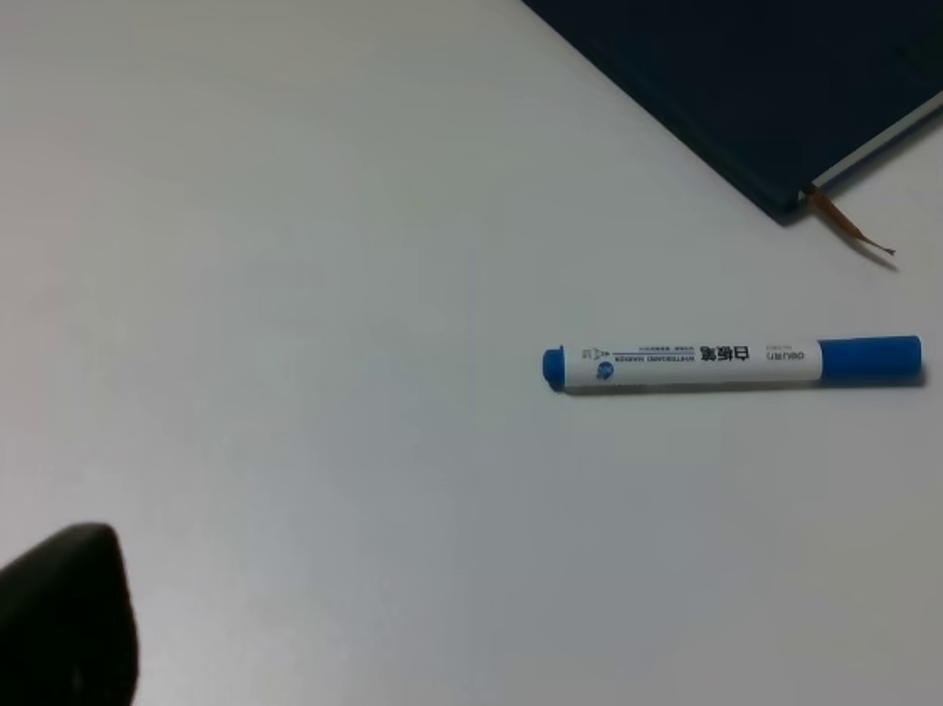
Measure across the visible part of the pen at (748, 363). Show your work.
Actual span: about 14.2 cm
Endpoints: (543, 368), (920, 359)
Apparent span = sqrt((920 - 543)^2 + (368 - 359)^2) = 377 px
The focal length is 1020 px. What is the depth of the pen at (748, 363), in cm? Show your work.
Distance = focal length * actual span / apparent span = 1020 * 14.2 / 377 = 38.4 cm
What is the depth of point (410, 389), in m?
0.391
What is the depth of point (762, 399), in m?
0.389
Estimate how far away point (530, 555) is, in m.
0.354
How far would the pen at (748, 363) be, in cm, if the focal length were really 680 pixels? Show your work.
Distance = focal length * actual span / apparent span = 680 * 14.2 / 377 = 25.6 cm
